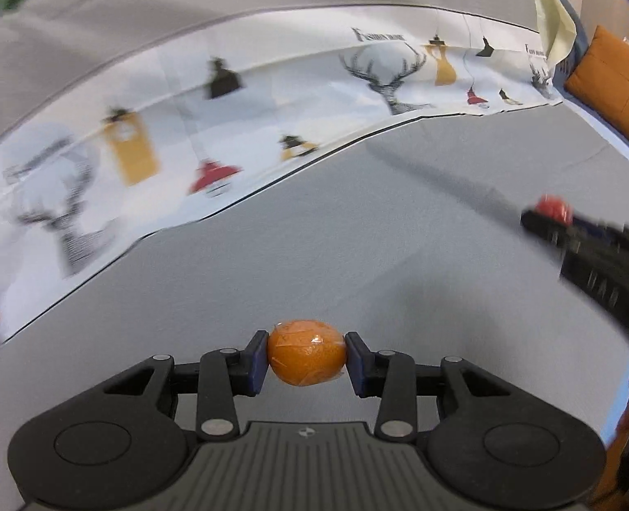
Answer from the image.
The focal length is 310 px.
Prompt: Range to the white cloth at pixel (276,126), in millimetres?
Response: It's roughly 456 mm from the lens.

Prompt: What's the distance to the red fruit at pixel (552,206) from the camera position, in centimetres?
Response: It's 16.9 cm away.

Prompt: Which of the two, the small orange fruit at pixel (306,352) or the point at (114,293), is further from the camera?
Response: Probably the point at (114,293).

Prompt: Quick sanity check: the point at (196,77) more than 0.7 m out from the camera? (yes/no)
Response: no

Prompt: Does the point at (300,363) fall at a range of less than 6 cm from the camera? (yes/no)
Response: no

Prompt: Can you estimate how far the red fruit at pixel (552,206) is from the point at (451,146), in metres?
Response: About 0.304 m, straight-line.

